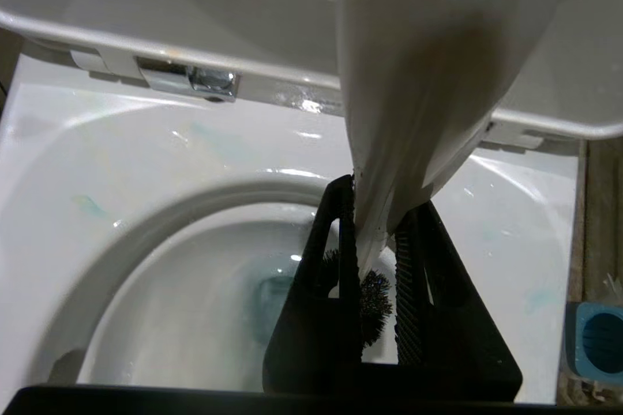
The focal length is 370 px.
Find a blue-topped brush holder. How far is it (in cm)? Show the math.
Position in the image: (605, 333)
Endpoints: (602, 381), (609, 306)
Size in pixels = √((609 - 602)² + (381 - 306)²) = 75 px
True size ≈ 9.9 cm
Distance from the camera = focal length · true size / size in pixels = 370 · 9.9 / 75 = 48.8 cm
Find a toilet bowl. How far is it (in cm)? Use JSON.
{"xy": [154, 189], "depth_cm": 23.9}
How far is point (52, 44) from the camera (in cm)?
23.1
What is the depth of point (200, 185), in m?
0.245
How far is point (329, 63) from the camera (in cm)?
21.0
